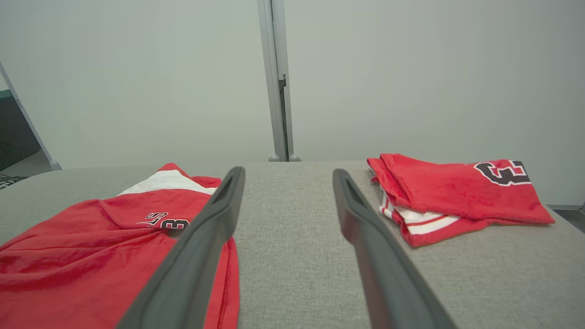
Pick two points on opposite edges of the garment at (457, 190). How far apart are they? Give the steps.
Physical span ~ 20.8 cm
Opposite edges: (382, 203), (528, 178)
Apparent span = sqrt((528 - 382)**2 + (203 - 178)**2) = 148 px
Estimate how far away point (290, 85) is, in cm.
67.0
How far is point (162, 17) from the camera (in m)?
0.622
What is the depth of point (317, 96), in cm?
67.4
